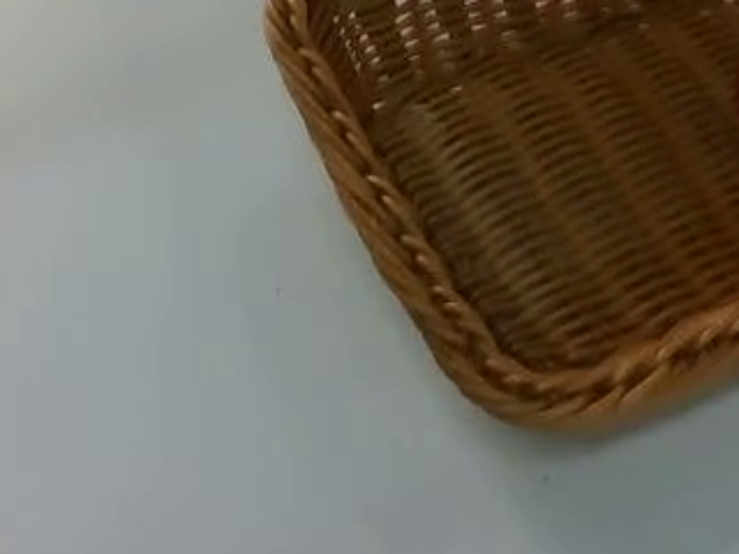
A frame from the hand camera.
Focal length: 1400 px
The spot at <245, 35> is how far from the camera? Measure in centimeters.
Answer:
54.1
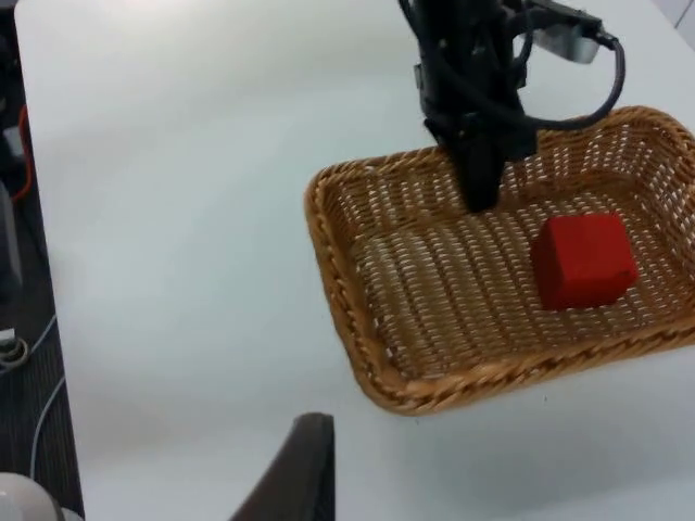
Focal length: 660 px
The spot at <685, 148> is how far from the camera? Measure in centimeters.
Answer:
53.1
